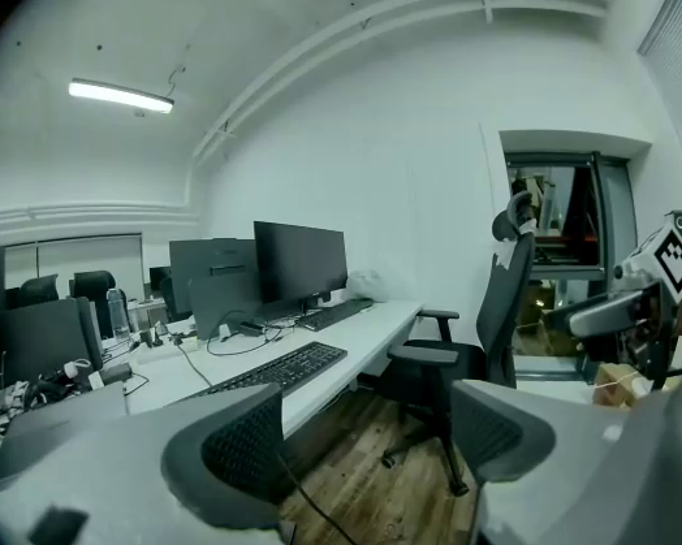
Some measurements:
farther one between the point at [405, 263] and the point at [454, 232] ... The point at [405, 263].
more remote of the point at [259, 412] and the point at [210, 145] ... The point at [210, 145].
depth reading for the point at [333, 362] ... 48.0 centimetres.
